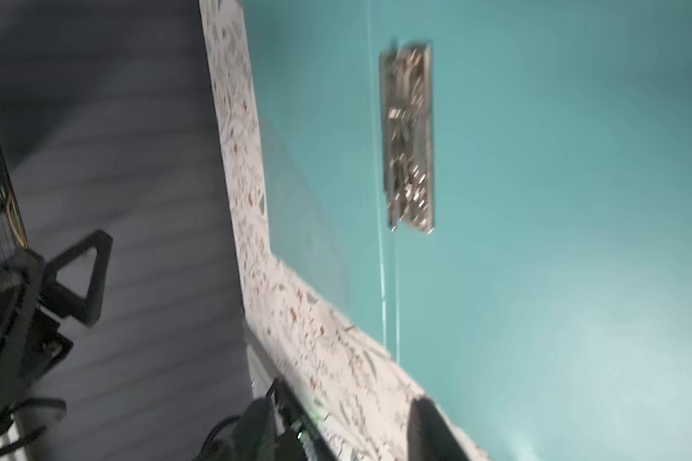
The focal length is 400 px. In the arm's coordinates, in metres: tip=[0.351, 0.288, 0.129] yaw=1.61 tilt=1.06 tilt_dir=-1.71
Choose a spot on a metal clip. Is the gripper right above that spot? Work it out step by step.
Metal clip: at (407, 65)
Going straight down, the gripper lands at: (607, 283)
Offset right in the picture ≈ -0.117 m
Offset up in the picture ≈ 0.074 m
Picture right, in the arm's axes = (cos(yaw), sin(yaw)) = (cos(1.61), sin(1.61)) = (-0.039, 0.999)
Picture up, in the arm's axes = (-sin(yaw), cos(yaw)) = (-0.999, -0.039)
Move = offset right × picture right + offset up × picture up = -0.117 × (-0.039, 0.999) + 0.074 × (-0.999, -0.039) = (-0.069, -0.120) m
Goal = tip + move = (0.351, 0.288) + (-0.069, -0.120) = (0.282, 0.168) m
Distance to move = √((-0.069)² + (-0.120)²) = 0.138 m
Lined up (within 0.02 m)? 0.138 ≥ 0.02, so no
